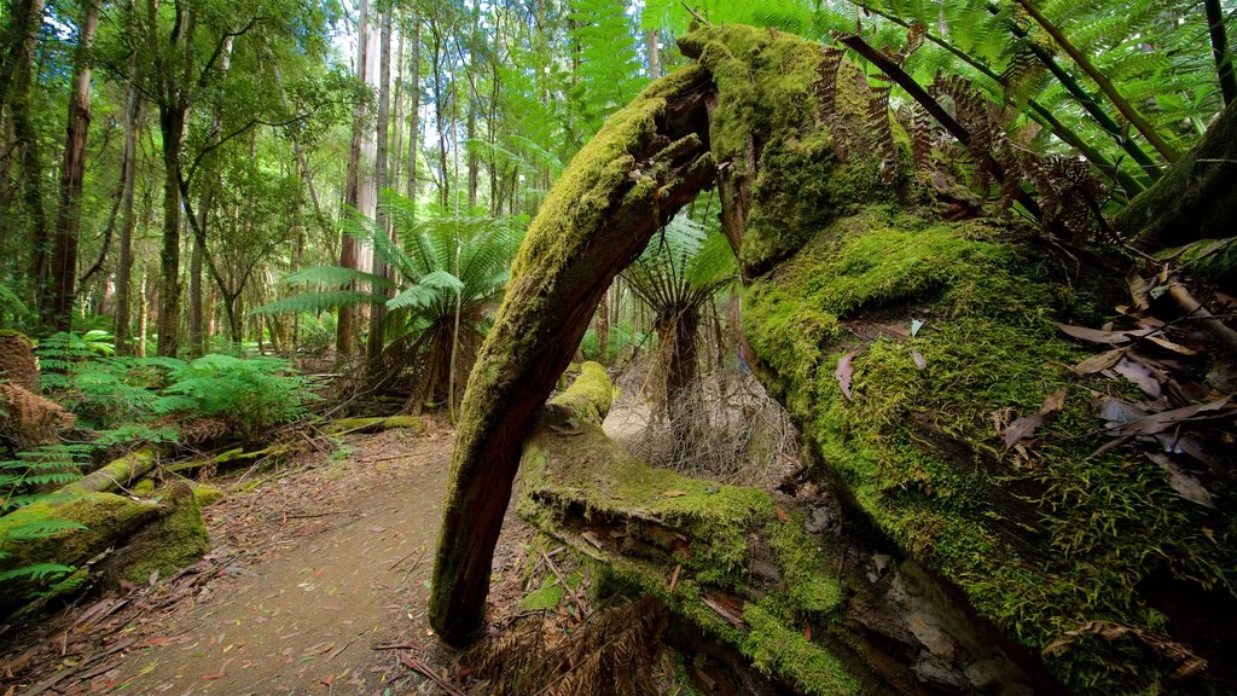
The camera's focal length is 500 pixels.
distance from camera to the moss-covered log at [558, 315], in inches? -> 73.6 in
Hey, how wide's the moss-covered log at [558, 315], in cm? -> 31.7 cm
